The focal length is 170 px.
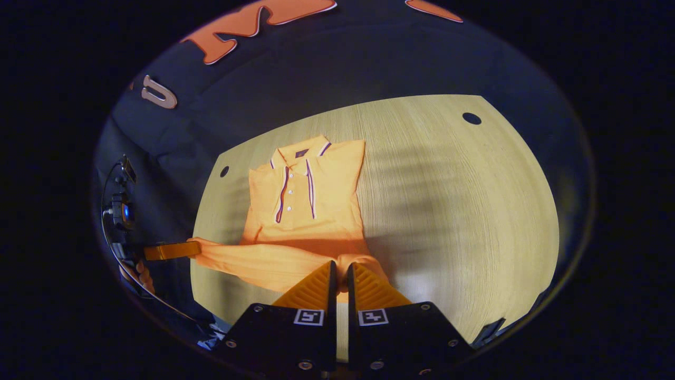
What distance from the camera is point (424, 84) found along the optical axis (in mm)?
334

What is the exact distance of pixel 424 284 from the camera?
0.200 m

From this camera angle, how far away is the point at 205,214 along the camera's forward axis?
0.479m

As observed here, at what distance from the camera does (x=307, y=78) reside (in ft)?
1.118

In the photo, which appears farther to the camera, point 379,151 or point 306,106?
point 306,106

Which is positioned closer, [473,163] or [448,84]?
[473,163]

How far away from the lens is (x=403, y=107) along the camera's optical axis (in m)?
0.382

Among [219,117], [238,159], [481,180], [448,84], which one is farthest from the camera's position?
[238,159]

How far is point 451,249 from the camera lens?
0.208m

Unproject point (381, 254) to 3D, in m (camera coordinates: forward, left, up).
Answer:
(0.248, -0.068, -0.108)

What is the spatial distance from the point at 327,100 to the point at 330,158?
23.6cm

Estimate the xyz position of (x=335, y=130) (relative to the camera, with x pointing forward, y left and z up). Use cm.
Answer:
(42.3, 0.9, 19.5)

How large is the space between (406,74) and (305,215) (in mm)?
475

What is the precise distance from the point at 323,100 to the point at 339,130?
134mm

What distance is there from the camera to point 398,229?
0.256 m

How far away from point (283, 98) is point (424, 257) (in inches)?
21.91

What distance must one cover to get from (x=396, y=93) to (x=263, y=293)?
672mm

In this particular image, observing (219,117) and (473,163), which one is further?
(219,117)

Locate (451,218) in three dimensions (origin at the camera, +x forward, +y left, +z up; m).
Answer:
(0.231, -0.186, -0.044)

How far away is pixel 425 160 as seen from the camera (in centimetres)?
29.4

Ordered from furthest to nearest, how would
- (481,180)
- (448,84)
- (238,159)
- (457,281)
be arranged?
(238,159), (448,84), (481,180), (457,281)

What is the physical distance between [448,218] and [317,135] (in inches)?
15.31

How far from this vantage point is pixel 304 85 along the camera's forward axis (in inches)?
14.28
